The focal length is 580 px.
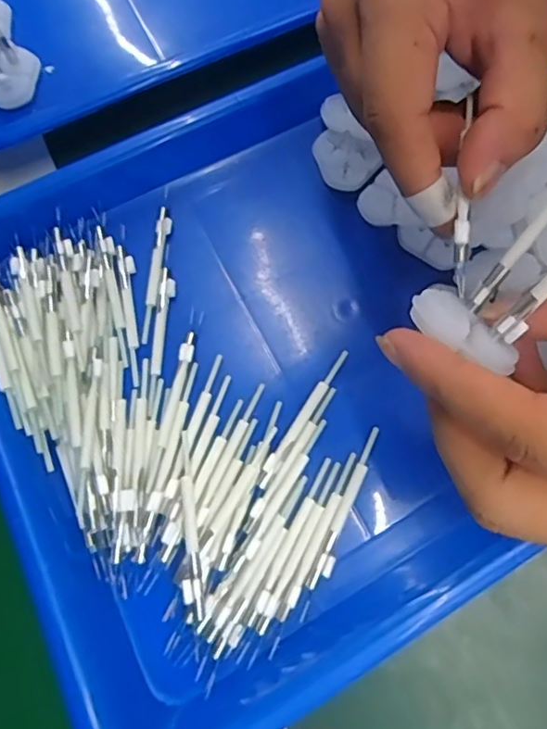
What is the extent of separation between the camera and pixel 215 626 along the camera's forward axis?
9.90 inches

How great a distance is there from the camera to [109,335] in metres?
0.279

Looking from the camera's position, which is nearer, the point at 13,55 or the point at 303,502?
the point at 303,502

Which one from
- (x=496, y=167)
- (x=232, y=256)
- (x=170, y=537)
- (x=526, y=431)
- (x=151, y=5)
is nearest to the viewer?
(x=526, y=431)

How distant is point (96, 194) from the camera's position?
11.23 inches

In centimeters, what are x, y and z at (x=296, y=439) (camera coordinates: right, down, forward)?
(1.1, 3.0, 26.7)

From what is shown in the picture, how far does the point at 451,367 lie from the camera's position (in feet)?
0.563

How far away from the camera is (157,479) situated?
0.858 ft

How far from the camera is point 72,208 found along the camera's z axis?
285 mm

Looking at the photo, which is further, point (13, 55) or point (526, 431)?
point (13, 55)

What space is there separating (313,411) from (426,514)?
65 mm

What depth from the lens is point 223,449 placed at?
267 mm

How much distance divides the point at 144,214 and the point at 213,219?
0.036 metres

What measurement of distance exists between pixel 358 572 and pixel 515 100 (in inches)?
7.80

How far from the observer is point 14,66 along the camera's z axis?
0.301 meters

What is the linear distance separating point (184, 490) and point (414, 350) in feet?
0.423

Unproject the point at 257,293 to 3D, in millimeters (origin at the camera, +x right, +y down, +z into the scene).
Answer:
(-8, -38, 287)

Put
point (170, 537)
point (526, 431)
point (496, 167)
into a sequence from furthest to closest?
point (170, 537) → point (496, 167) → point (526, 431)

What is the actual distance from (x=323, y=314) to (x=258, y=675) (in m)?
0.150

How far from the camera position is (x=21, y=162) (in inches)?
12.09

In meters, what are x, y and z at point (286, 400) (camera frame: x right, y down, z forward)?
(0.006, 0.013, 0.272)

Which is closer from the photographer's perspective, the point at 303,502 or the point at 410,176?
the point at 410,176

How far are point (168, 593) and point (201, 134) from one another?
0.211m
